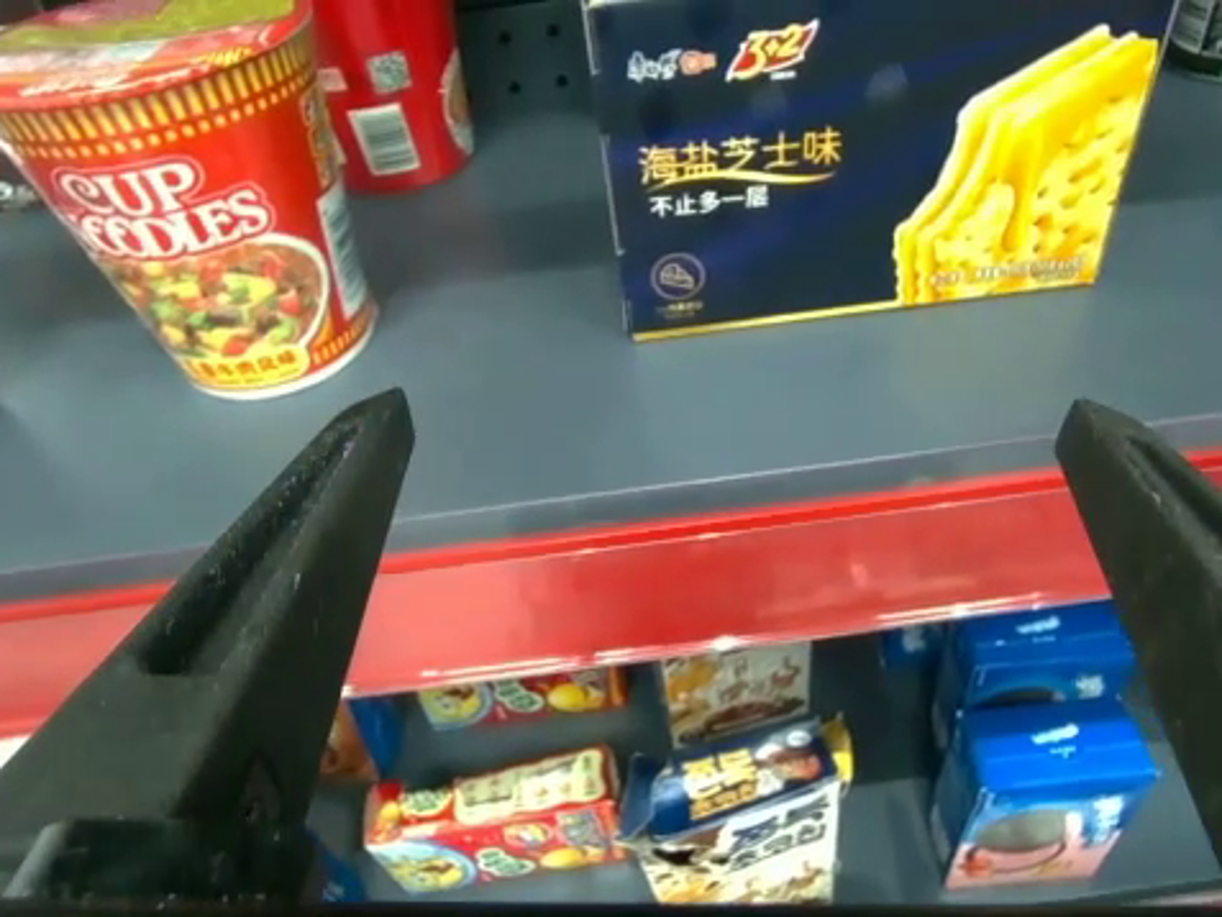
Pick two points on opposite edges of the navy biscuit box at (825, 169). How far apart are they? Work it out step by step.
Physical size ~ 16.3 cm
Edge pixels: (608, 169), (1125, 169)
Size in the image = 1125 - 608 = 517 px
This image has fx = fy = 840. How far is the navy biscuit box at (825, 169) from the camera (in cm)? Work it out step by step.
Distance = focal length * physical size / size in the image = 840 * 16.3 / 517 = 26.5 cm
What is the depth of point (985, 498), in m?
0.233
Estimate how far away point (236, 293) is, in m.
0.249
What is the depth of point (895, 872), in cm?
56.4
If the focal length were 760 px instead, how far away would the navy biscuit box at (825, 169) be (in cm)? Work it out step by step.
Distance = focal length * physical size / size in the image = 760 * 16.3 / 517 = 24.0 cm
